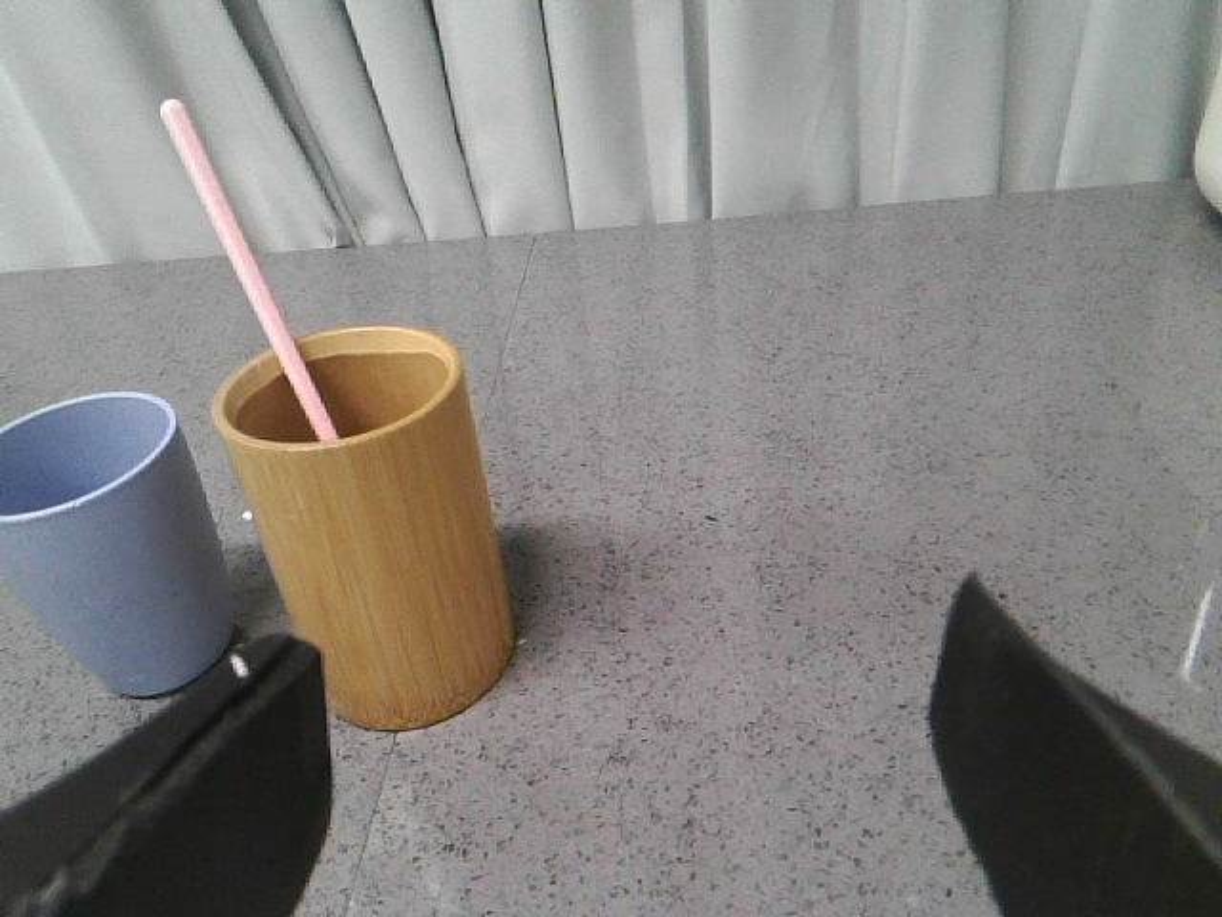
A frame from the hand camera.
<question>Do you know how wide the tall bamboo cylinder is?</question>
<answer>Roughly 7.7 centimetres.</answer>
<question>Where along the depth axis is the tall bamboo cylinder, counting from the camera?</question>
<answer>It's about 30.1 centimetres away.</answer>
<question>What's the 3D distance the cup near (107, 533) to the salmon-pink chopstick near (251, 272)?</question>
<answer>approx 10.3 centimetres</answer>
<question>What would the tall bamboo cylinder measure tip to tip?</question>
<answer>I'd put the tall bamboo cylinder at 15.0 centimetres.</answer>
